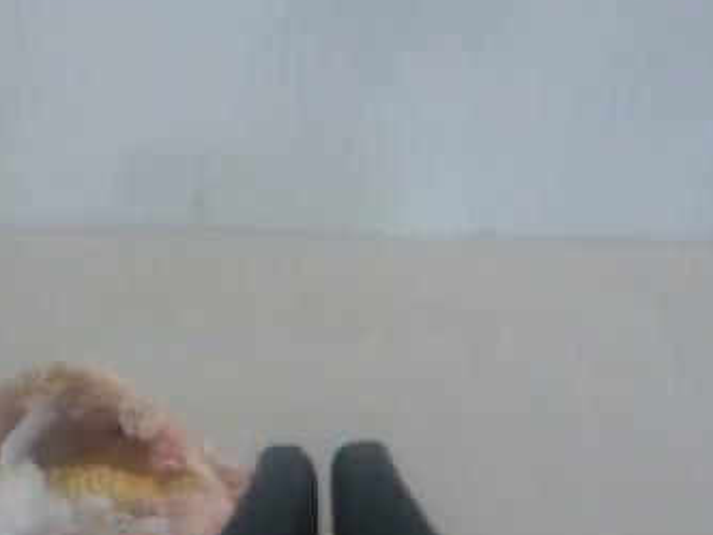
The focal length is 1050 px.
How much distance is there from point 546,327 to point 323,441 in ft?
0.64

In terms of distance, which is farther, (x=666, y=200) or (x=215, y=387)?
(x=666, y=200)

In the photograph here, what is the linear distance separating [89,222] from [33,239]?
0.111 ft

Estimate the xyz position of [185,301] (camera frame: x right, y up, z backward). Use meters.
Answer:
(-0.096, -0.019, -0.593)

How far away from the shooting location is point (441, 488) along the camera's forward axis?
51.2 cm

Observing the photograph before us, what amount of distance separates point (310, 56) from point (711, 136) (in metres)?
0.29

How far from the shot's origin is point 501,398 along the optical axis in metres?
0.58

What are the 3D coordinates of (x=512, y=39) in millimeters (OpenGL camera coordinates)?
(93, 137, -635)

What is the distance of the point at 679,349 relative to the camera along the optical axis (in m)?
0.68

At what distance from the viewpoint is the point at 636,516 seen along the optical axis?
53.0 cm

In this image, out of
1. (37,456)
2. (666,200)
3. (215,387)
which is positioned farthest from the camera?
(666,200)

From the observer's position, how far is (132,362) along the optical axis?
21.23 inches

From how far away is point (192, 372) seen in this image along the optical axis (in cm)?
54.3

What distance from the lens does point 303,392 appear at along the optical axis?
0.55 meters

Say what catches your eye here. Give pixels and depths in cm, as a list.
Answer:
- bear [48,529]: 35.5 cm

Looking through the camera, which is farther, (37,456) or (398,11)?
(398,11)

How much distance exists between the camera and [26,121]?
1.891ft

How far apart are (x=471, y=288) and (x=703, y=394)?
5.89 inches
